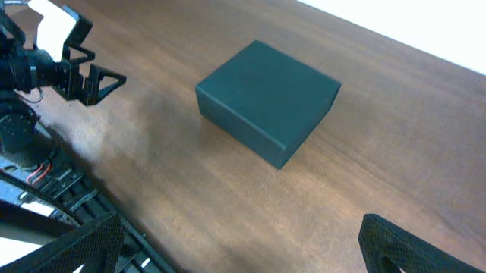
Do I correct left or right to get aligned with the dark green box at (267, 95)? right
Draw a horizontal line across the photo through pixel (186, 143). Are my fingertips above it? no
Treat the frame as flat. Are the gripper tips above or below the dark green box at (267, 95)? below
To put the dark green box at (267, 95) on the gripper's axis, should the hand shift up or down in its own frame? down
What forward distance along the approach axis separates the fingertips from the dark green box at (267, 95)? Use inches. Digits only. 14.0
